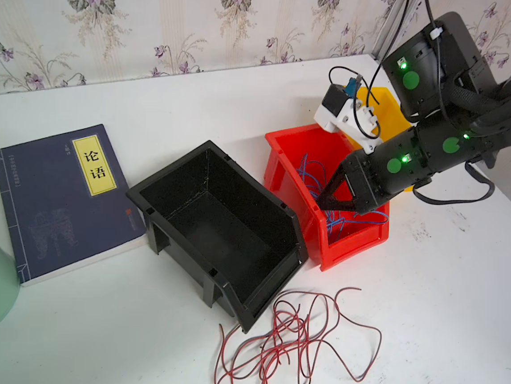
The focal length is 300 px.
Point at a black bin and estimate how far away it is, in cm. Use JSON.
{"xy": [216, 219], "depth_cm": 40.4}
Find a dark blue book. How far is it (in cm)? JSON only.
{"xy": [73, 219], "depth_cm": 35.0}
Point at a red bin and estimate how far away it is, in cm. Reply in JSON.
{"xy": [310, 150], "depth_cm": 45.8}
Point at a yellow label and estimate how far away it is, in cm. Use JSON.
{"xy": [88, 148], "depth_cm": 40.1}
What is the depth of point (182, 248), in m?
0.291
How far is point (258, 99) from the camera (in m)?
0.564
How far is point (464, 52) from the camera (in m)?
0.256
